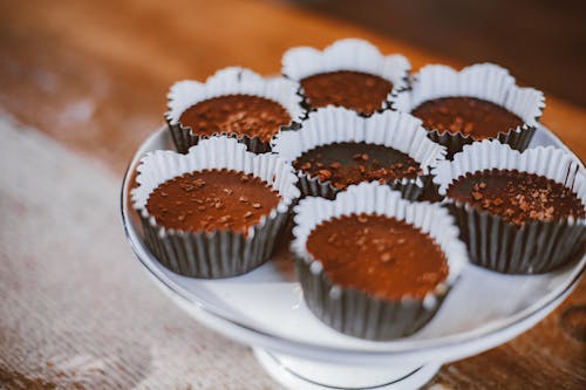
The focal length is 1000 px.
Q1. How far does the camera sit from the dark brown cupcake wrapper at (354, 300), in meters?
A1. 0.367 meters

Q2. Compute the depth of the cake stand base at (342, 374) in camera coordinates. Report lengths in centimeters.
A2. 42.4 centimeters

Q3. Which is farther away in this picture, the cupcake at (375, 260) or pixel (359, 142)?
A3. pixel (359, 142)

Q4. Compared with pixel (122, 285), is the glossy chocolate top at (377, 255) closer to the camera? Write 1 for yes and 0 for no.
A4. 1

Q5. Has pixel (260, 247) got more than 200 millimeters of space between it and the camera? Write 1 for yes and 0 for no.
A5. 1

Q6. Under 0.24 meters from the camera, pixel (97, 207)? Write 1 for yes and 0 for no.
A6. 0

